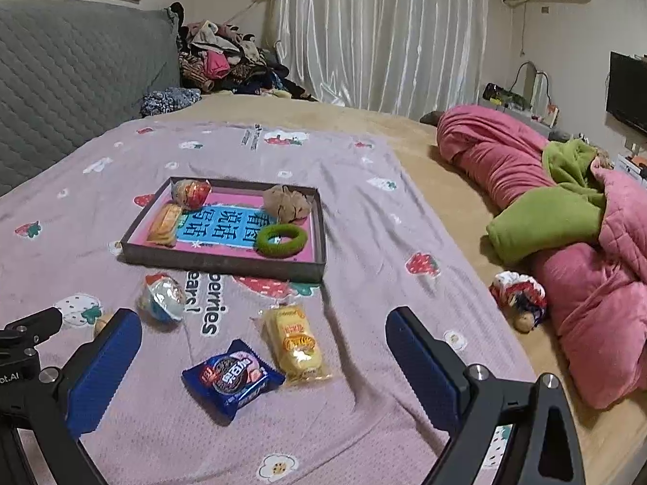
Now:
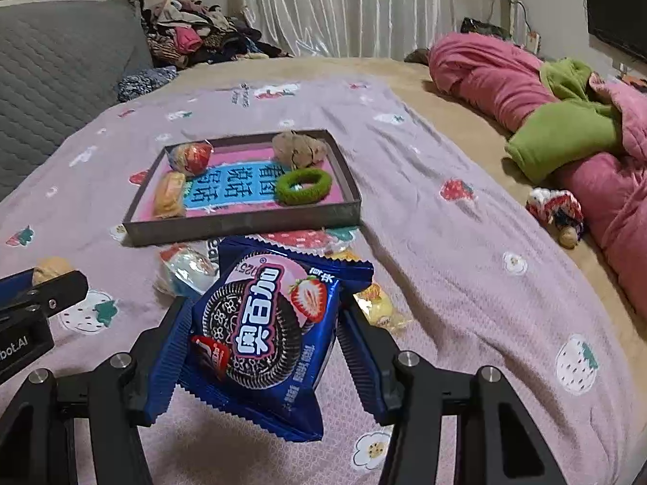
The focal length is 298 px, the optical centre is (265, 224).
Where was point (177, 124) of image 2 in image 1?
[187, 155]
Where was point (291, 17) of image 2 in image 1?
[320, 60]
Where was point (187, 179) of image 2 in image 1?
[184, 212]
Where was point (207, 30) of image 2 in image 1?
[237, 59]
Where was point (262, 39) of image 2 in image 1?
[289, 76]
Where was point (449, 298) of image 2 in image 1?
[379, 361]
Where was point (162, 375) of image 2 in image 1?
on the gripper
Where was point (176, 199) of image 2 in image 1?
[169, 230]
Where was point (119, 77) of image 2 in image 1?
[145, 90]
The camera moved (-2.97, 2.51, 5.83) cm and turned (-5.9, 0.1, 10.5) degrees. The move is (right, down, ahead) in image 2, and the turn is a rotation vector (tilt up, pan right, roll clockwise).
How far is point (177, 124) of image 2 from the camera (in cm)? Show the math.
Match in image 1: (187, 155)
Lens distortion: too large to triangulate
Depth by eye ≈ 66.9 cm
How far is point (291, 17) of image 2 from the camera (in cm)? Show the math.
Match in image 1: (320, 60)
Lens distortion: too large to triangulate
Depth by eye ≈ 207.8 cm
